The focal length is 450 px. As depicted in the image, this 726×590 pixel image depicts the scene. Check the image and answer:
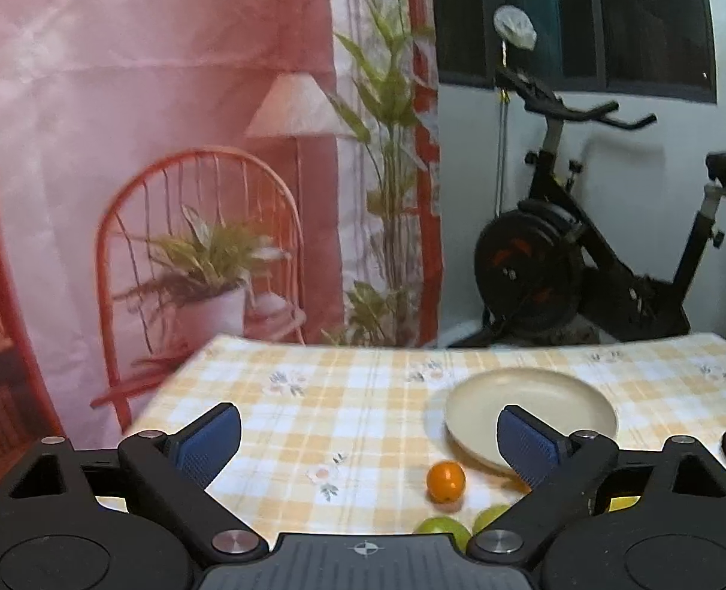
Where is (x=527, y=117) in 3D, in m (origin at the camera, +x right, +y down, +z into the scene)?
(0.679, -0.739, 1.668)

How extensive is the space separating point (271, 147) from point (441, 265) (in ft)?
2.12

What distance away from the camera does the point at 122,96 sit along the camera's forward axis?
0.53 m

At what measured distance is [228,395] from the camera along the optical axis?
55.5cm

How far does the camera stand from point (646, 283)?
3.494 ft

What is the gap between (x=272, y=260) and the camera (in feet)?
2.70

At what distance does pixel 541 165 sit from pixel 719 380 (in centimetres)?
105.1

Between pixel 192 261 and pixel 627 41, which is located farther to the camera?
pixel 627 41

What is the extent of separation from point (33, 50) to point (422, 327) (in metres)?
1.12

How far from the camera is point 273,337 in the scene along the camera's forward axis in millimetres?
860

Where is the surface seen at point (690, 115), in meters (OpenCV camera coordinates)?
(1.090, -0.607, 1.110)

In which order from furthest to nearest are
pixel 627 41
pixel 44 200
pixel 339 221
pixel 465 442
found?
1. pixel 627 41
2. pixel 339 221
3. pixel 44 200
4. pixel 465 442

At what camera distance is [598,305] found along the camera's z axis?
1338mm

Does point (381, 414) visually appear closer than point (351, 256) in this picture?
Yes

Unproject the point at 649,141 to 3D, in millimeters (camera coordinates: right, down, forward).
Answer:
(997, -543, 1262)

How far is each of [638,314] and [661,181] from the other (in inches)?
19.58

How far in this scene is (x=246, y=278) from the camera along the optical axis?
78.3cm

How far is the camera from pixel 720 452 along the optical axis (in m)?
0.36

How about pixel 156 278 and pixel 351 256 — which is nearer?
pixel 156 278

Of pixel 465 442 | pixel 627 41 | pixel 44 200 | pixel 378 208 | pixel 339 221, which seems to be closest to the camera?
pixel 465 442

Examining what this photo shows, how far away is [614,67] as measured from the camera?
1388 mm

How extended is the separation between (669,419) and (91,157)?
0.83 meters

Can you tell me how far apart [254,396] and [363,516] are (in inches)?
9.54
